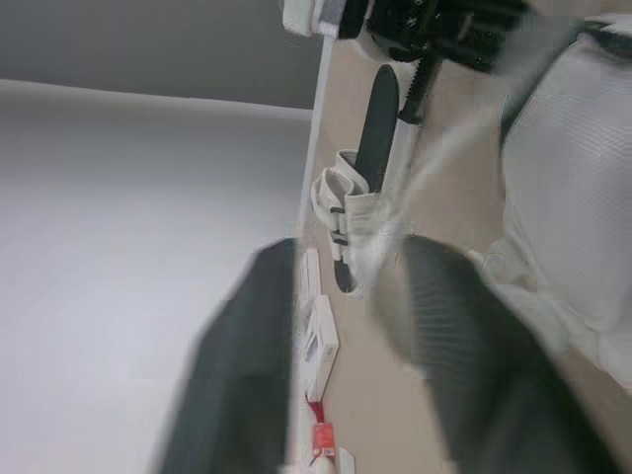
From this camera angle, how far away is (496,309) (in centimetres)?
6.8

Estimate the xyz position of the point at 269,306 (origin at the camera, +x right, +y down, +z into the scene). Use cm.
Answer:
(-0.9, 1.3, 6.8)

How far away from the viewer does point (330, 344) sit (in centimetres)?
59.9

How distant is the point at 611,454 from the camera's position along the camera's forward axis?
0.054 meters

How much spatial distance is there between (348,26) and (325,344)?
49.9 cm

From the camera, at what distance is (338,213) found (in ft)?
1.329

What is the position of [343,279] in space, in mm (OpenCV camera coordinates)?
(29, 54, 461)

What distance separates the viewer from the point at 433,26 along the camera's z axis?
0.601ft

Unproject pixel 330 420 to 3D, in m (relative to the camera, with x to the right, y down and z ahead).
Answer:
(0.021, 0.314, 0.654)

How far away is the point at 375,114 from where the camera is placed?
1.322 ft

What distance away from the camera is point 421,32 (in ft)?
0.607

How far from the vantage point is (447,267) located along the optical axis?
0.257 feet

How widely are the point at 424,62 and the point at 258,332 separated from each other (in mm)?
193

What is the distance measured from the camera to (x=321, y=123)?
74.4 cm
